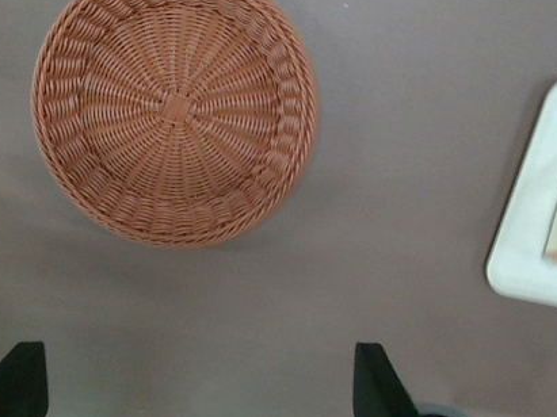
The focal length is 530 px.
how far forward along the gripper's axis is the basket weave relative to the finger tips
Give it in centimetres. No need to be exact. Answer in a sentence. The forward offset of the basket weave from the gripper's fingertips along the gripper's pointing direction is 43 centimetres.
vertical gripper-frame offset to the basket weave? Give it in centimetres. No need to be exact. Answer in a sentence. Viewed through the wrist-mounted camera, the basket weave is displaced vertically from the gripper's boresight by 9 centimetres up.
Is the basket weave on the gripper's right or left side? Answer in a sentence. To reach the basket weave, the hand has to go left.
